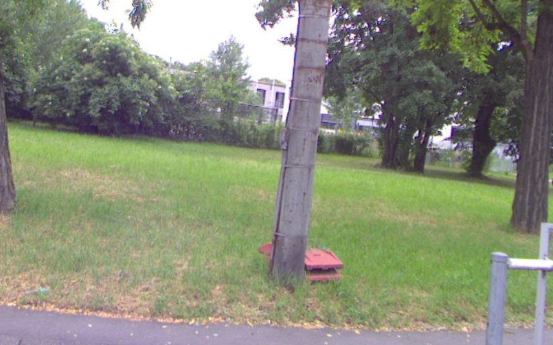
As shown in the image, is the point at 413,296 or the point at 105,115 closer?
the point at 413,296

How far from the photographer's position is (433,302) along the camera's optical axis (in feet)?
20.2

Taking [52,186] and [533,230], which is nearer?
[52,186]

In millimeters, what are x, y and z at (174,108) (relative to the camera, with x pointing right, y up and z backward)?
(-4178, 2527, -27378)

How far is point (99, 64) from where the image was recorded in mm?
23127

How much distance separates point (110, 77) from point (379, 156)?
56.4 ft

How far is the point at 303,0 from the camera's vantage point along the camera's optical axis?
5692 mm

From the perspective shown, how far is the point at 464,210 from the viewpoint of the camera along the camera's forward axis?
14552mm

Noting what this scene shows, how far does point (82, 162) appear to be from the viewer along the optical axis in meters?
12.5

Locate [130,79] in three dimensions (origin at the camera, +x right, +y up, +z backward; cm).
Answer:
(-508, 312, -2312)

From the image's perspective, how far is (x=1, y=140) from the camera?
6718mm

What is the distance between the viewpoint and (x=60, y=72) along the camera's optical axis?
23825mm

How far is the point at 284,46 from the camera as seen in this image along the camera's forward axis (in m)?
29.8

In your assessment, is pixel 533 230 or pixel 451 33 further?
pixel 451 33

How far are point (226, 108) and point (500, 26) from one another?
18869mm

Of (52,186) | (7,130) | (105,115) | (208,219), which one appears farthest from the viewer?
(105,115)

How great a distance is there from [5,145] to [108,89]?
16583 millimetres

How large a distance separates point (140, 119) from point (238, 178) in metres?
15.1

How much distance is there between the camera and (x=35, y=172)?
10304 millimetres

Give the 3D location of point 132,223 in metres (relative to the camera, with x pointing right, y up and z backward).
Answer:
(-1.60, -0.55, -7.41)

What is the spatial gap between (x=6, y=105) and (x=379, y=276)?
4049 millimetres

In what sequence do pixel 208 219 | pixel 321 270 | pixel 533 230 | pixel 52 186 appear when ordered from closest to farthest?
pixel 321 270 < pixel 208 219 < pixel 52 186 < pixel 533 230

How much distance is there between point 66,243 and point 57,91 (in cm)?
1889
